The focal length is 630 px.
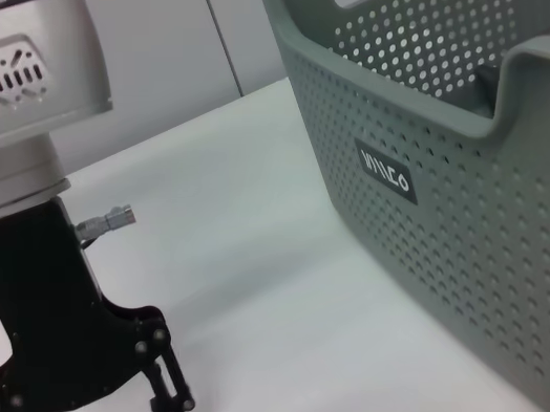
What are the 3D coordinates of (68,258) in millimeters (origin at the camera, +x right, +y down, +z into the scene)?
(-86, 22, 271)

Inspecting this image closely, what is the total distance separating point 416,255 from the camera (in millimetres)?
331

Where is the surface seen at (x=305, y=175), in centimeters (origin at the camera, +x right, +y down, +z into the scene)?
(2.6, -2.6, 53.7)

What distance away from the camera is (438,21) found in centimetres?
48.8

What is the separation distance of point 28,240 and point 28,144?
1.55 inches

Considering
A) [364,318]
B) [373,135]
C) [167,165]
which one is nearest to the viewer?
[373,135]

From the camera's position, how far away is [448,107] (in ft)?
0.771

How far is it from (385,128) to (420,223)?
2.00 inches

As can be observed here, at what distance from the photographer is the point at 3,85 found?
23.8 cm

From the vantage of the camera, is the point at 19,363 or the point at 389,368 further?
the point at 389,368

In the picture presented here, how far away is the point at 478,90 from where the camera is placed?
20.55 inches

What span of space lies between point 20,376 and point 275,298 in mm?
181

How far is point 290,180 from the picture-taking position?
1.768ft

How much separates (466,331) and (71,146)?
0.528m

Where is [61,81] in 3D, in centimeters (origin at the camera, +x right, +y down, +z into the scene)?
(-8.0, -4.7, 24.3)

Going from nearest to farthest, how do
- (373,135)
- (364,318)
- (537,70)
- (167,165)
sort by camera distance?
1. (537,70)
2. (373,135)
3. (364,318)
4. (167,165)

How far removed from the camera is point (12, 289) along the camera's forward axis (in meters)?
0.267

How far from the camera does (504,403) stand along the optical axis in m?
0.305

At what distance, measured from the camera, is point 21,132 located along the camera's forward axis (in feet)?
0.801

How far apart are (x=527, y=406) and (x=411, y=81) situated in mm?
280

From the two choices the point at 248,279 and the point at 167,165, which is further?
the point at 167,165

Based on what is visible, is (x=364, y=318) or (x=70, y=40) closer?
(x=70, y=40)

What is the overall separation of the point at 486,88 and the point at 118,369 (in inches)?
14.10
